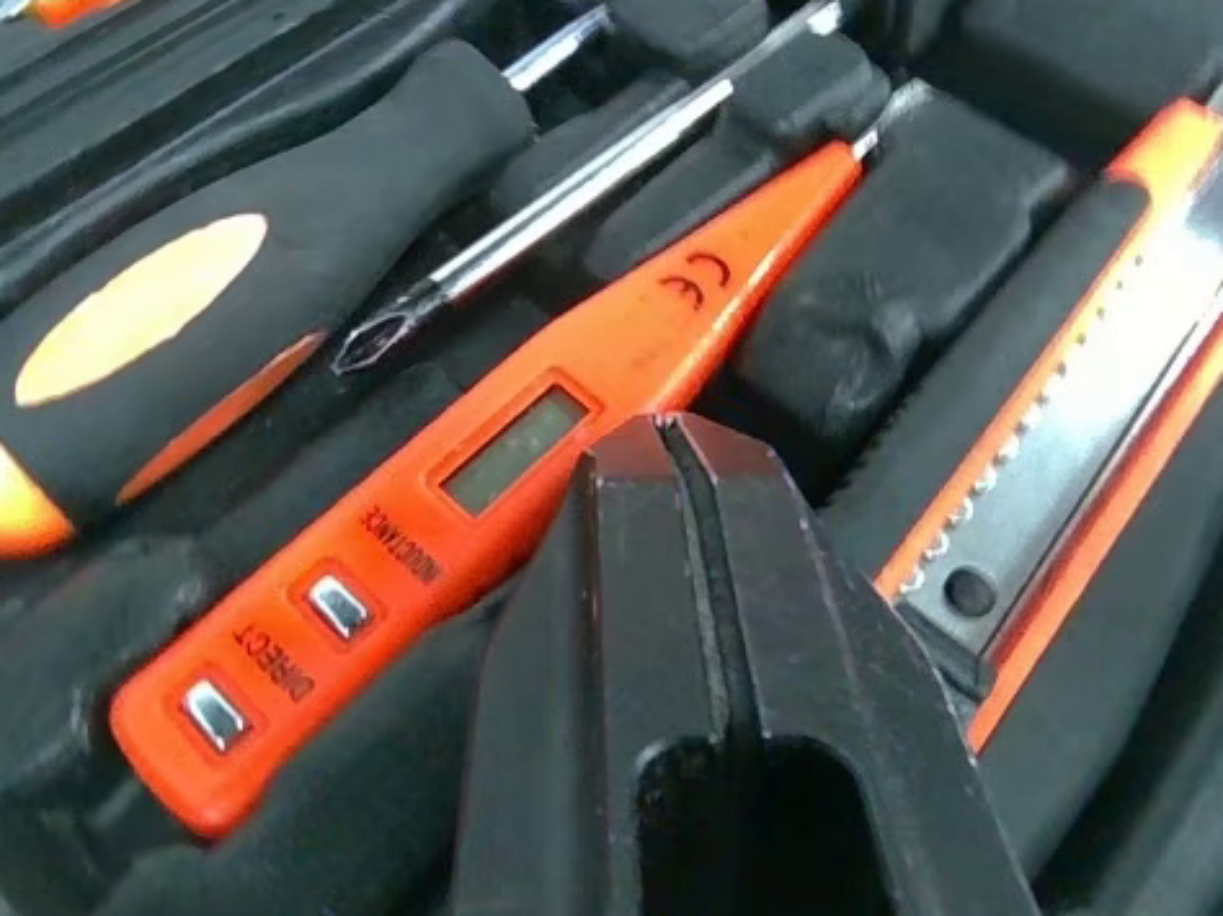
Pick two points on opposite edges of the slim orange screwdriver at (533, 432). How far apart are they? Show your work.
Actual size ≈ 10.0 cm
Edges: (148, 783), (848, 145)
Apparent size = √((848 − 148)² + (783 − 145)²) = 947 px
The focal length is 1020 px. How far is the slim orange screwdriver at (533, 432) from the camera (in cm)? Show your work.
Depth = focal length × actual size / apparent size = 1020 × 10.0 / 947 = 10.8 cm
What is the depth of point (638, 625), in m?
0.063
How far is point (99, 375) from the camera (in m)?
0.101
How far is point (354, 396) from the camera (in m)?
0.114
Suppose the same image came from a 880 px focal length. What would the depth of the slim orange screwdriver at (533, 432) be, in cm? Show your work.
Depth = focal length × actual size / apparent size = 880 × 10.0 / 947 = 9.3 cm
